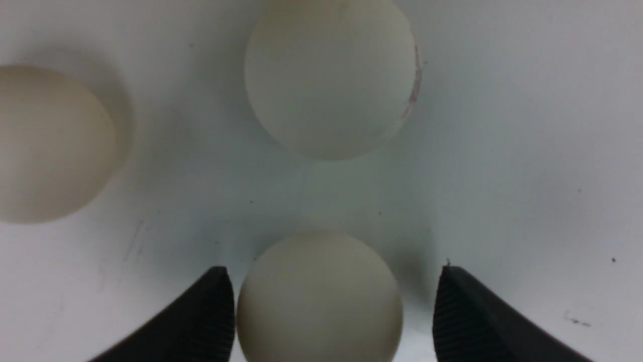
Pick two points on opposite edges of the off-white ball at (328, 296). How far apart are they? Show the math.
Physical size ~ 3.7 cm
Opposite edges: (239, 296), (400, 296)
Size in the image = 400 - 239 = 161 px
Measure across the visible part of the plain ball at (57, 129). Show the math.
Physical size ~ 4.0 cm
Opposite edges: (57, 72), (57, 218)
Size in the image = 218 - 72 = 146 px
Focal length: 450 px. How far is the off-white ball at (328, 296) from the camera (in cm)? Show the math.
Distance = focal length * physical size / size in the image = 450 * 3.7 / 161 = 10.3 cm
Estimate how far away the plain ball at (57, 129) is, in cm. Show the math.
Distance = focal length * physical size / size in the image = 450 * 4.0 / 146 = 12.3 cm
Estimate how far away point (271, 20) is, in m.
0.096
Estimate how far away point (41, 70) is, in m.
0.123
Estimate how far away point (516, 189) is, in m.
0.127
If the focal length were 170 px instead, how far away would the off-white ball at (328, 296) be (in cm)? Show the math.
Distance = focal length * physical size / size in the image = 170 * 3.7 / 161 = 3.9 cm
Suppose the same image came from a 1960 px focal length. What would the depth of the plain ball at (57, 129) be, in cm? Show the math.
Distance = focal length * physical size / size in the image = 1960 * 4.0 / 146 = 53.7 cm
